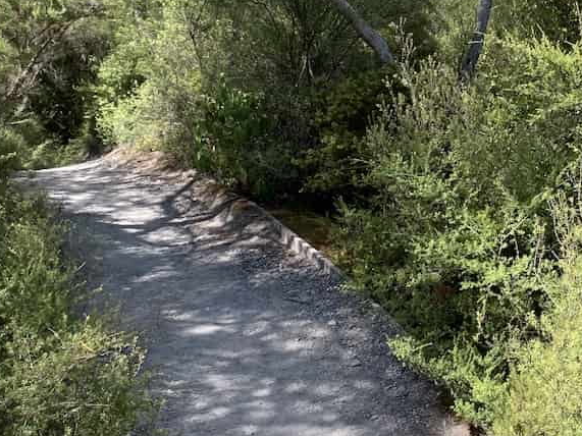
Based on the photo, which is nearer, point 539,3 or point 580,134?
point 580,134

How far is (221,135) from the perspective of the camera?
1159 centimetres

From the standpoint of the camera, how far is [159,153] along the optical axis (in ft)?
49.3

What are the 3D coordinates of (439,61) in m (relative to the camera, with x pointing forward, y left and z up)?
(10.62, -1.80, 1.90)

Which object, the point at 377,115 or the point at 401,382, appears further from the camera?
the point at 377,115

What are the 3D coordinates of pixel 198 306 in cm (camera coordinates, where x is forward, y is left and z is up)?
(863, 85, -83)

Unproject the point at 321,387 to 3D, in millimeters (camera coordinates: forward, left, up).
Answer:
(6962, -246, -1322)

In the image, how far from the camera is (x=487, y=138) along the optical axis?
23.3 ft

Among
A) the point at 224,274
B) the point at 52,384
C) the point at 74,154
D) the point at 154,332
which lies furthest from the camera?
the point at 74,154

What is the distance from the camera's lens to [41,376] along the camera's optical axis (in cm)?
457

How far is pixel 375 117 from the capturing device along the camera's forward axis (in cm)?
985

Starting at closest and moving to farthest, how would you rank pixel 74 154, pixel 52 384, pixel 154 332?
pixel 52 384 → pixel 154 332 → pixel 74 154

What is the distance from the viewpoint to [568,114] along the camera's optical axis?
24.3ft

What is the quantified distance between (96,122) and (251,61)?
10.1 metres

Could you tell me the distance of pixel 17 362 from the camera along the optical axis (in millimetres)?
4650

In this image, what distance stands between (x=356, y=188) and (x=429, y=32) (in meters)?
3.79

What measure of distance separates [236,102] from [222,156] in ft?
2.61

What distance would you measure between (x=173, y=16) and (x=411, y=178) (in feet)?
23.1

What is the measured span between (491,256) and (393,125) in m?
2.61

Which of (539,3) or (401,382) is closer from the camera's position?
(401,382)

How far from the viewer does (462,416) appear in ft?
20.3

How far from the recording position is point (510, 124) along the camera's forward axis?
745cm

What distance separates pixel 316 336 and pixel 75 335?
3256 millimetres
